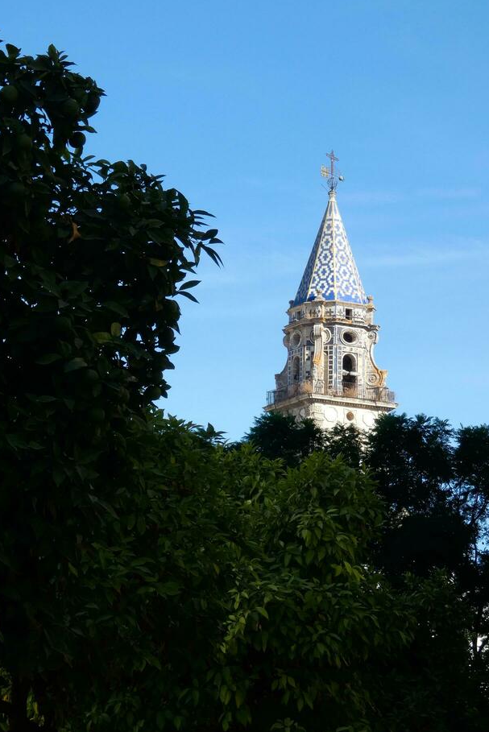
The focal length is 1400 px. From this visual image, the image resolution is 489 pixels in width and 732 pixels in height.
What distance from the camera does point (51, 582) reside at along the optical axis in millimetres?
11405

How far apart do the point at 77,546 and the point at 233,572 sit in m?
9.57

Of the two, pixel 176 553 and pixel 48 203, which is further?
pixel 176 553

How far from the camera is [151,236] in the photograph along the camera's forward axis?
1174cm

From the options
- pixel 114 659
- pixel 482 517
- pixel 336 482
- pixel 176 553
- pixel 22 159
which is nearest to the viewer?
pixel 22 159

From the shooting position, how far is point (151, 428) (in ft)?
43.0

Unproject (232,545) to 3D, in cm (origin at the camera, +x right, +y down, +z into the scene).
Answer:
(-19, 275, 2144)

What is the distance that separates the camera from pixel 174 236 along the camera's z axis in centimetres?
1216

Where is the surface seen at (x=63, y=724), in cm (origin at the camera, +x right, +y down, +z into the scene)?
(-183, 362, 1415)

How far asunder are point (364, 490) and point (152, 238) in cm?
1315

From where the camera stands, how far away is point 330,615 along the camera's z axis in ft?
71.1

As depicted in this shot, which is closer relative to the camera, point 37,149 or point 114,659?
point 37,149

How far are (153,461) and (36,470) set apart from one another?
4015mm

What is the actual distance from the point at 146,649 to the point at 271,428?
32.2 metres

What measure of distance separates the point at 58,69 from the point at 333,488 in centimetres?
1315

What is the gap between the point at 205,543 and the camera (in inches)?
775

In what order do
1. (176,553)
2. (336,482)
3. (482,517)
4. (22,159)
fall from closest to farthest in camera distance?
(22,159)
(176,553)
(336,482)
(482,517)

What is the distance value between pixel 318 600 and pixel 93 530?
10.7 metres

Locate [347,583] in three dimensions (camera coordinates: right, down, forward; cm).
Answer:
(165, 348, 2241)

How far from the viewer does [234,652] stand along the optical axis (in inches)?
811

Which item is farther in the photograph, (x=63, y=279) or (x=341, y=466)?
(x=341, y=466)

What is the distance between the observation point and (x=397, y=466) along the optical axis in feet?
150

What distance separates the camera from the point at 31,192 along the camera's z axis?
37.4 feet
